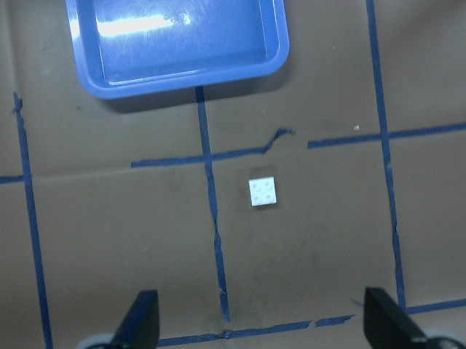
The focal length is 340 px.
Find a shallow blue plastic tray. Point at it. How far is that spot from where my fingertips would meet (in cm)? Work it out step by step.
Where the fingertips would meet: pixel (260, 298), depth ≈ 16.0 cm
Shallow blue plastic tray: pixel (136, 46), depth ≈ 44.5 cm
Forward = object depth − fingertip depth = 44.5 − 16.0 = 28.5 cm
Right of the fingertips ≈ -14.4 cm
Down from the fingertips ≈ -22.6 cm
Straight-line distance = √(forward² + right² + down²) = √(28.5² + (-14.4)² + (-22.6)²) = 39.1 cm
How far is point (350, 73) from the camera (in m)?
0.451
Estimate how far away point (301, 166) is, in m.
0.450
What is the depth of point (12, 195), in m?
0.444
